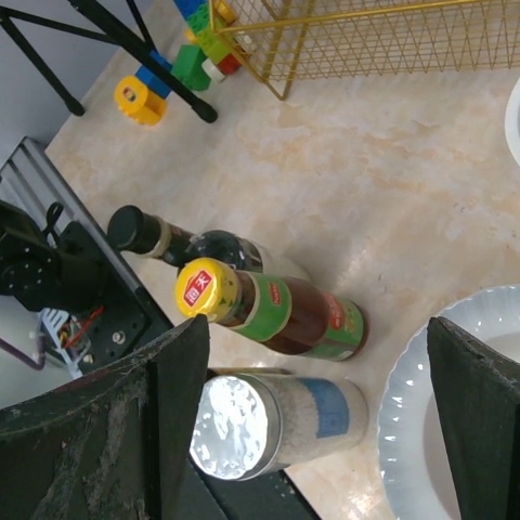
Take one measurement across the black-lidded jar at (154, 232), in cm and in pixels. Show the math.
True size ≈ 3.6 cm
Edge pixels: (144, 255), (161, 218)
Size in pixels = √((161 − 144)² + (255 − 218)²) = 41 px
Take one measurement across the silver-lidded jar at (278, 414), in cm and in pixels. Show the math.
True size ≈ 5.3 cm
Edge pixels: (278, 375), (278, 469)
Size in pixels = 469 − 375 = 94 px
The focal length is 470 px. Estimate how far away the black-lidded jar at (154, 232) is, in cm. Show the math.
Distance = focal length × true size ÷ size in pixels = 470 × 3.6 ÷ 41 = 41.3 cm
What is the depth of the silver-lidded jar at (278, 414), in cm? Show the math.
Distance = focal length × true size ÷ size in pixels = 470 × 5.3 ÷ 94 = 26.5 cm
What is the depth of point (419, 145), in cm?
41.7
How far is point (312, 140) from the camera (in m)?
0.47
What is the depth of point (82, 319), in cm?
52.3
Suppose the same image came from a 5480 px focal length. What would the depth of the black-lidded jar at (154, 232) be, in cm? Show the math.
Distance = focal length × true size ÷ size in pixels = 5480 × 3.6 ÷ 41 = 481.2 cm
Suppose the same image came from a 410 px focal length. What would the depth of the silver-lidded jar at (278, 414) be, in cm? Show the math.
Distance = focal length × true size ÷ size in pixels = 410 × 5.3 ÷ 94 = 23.1 cm
